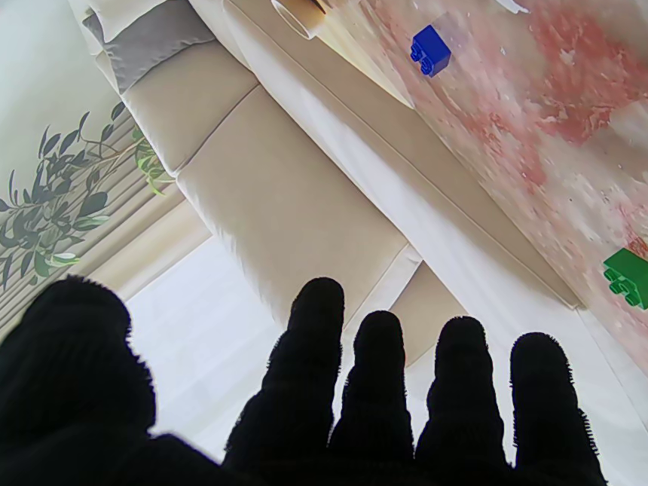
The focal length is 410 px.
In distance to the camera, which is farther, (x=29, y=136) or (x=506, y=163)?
(x=29, y=136)

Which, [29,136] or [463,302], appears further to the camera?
[29,136]

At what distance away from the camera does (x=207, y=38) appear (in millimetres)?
775

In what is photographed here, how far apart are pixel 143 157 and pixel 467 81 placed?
1.885ft

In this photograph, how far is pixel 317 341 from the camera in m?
0.12

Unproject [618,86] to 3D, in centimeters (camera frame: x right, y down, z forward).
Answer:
(14.8, -7.9, 19.6)

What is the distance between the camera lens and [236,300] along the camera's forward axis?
61.8cm

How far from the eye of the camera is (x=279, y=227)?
0.62 m

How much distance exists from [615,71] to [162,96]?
0.73m

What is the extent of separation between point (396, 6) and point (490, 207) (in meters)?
0.28

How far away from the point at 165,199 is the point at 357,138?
332mm

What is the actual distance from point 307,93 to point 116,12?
19.35 inches

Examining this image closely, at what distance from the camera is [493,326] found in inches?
19.93

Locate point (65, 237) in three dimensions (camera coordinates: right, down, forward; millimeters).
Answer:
(-440, -9, 730)

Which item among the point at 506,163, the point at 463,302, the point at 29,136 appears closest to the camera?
the point at 506,163

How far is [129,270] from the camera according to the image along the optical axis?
0.68 metres

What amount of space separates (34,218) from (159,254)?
0.901ft

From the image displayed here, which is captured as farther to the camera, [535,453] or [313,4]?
[313,4]

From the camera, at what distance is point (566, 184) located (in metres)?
0.32

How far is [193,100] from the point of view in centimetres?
73.4

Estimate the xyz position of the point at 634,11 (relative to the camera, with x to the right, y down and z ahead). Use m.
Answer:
(0.127, -0.095, 0.159)

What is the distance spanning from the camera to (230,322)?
0.61 meters

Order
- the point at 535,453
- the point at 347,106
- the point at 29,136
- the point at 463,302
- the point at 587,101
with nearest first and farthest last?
the point at 535,453
the point at 587,101
the point at 463,302
the point at 347,106
the point at 29,136
